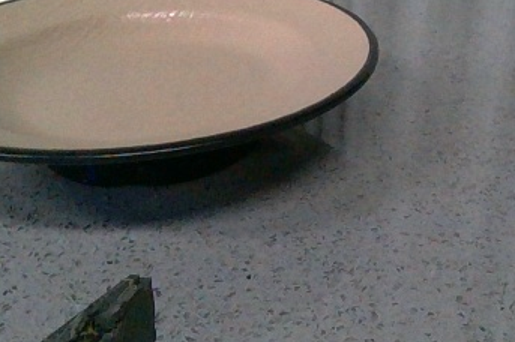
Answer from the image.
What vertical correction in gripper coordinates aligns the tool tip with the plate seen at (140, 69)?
Down by 51 millimetres.
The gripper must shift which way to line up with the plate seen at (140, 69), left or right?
Left.
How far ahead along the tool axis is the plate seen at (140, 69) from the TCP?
232 millimetres.
